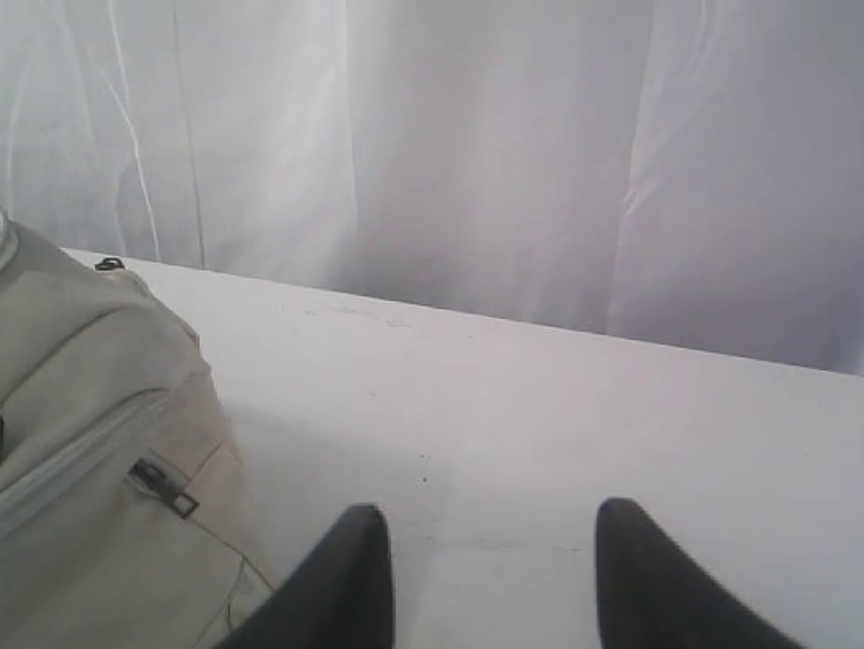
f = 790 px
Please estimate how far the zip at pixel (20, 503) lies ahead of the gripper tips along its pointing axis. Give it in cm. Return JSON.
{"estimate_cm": 12.5}
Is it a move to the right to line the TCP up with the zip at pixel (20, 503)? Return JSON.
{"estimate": false}
